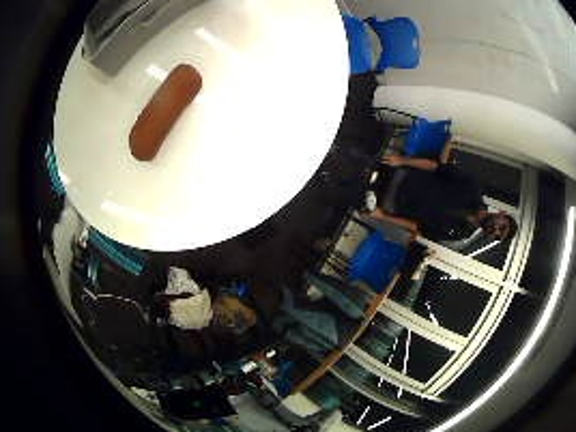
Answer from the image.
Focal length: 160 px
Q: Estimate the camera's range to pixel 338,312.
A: In camera coordinates, pixel 338,312 has a depth of 1.23 meters.
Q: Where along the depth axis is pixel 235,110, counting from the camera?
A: The distance from the camera to pixel 235,110 is 0.37 meters.
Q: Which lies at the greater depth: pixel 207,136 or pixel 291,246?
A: Of the pair pixel 207,136 and pixel 291,246, the one farther out is pixel 291,246.
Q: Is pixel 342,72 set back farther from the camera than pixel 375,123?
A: No
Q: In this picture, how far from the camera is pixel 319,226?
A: The scene depth at pixel 319,226 is 2.09 meters.
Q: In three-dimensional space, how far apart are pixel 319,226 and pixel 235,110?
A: The estimated distance from pixel 235,110 to pixel 319,226 is 1.86 meters.
